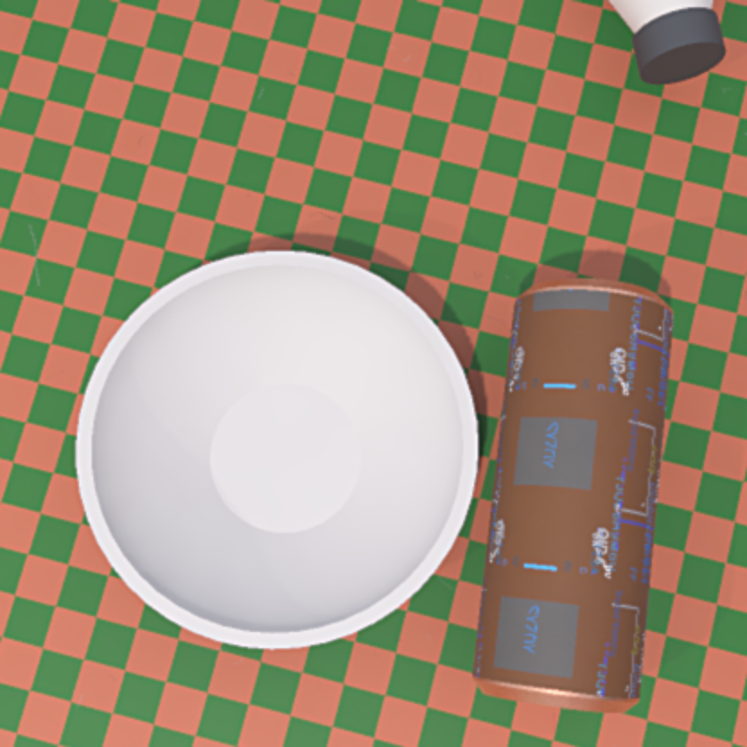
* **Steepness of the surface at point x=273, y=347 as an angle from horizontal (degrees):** 34°
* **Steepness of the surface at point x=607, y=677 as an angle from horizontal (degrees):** 27°
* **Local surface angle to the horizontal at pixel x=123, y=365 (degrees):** 61°
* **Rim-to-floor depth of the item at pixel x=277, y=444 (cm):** 3 cm
